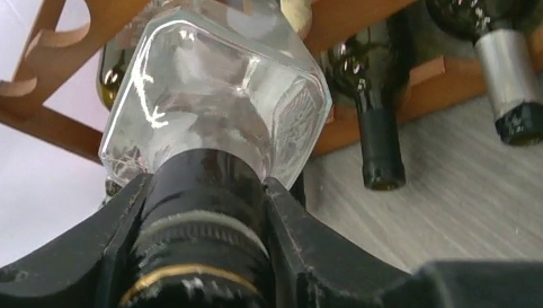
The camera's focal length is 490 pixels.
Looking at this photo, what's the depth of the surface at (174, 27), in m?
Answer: 0.144
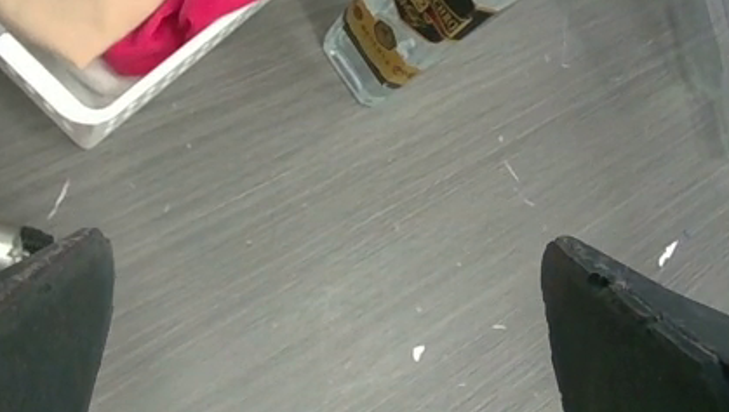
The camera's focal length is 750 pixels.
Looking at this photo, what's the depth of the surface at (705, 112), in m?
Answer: 0.652
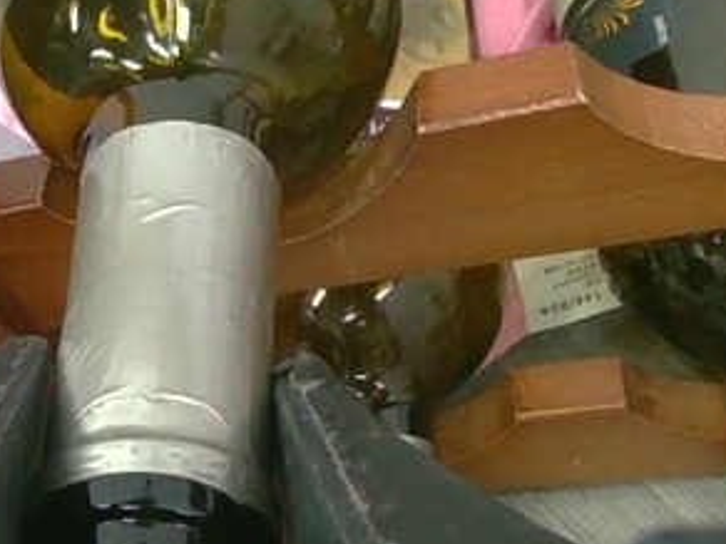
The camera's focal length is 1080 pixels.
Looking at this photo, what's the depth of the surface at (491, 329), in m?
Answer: 0.290
